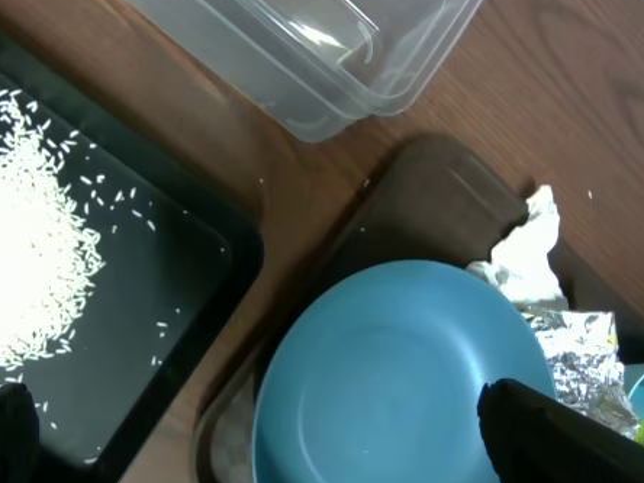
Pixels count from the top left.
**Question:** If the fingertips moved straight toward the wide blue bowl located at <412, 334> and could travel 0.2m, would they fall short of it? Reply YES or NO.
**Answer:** YES

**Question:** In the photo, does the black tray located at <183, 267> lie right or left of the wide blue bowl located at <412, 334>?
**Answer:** Left

